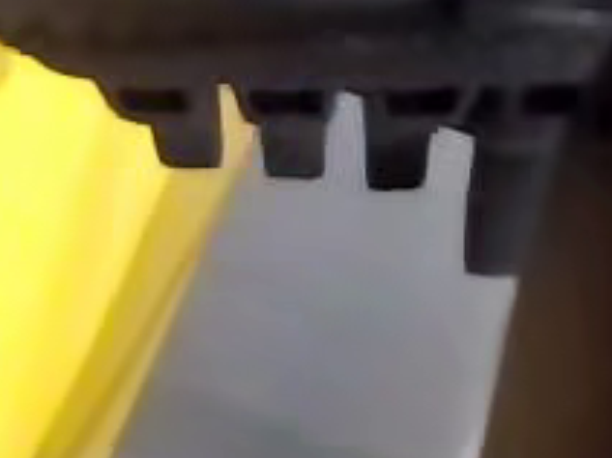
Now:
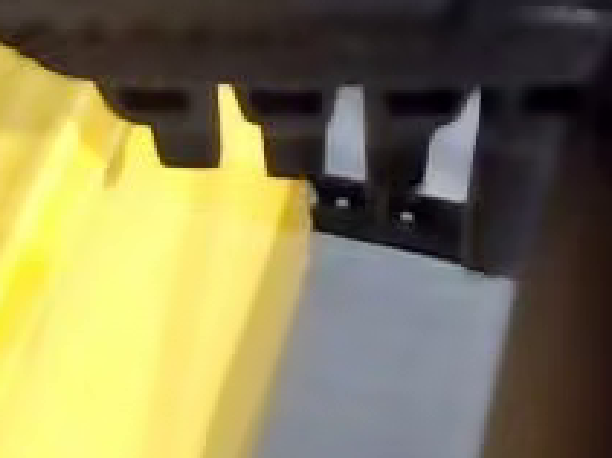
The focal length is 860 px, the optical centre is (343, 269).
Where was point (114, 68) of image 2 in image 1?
on the gripper
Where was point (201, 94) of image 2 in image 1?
on the gripper
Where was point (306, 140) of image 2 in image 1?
on the gripper
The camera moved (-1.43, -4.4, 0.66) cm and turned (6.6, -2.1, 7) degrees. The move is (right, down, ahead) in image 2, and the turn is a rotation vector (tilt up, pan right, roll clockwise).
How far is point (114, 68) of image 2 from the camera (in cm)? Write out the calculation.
Same point in image 1: it moves with the camera, so can't triangulate
Estimated depth ≈ 7.5 cm
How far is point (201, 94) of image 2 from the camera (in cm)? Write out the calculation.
Same point in image 1: it moves with the camera, so can't triangulate
Estimated depth ≈ 10.3 cm
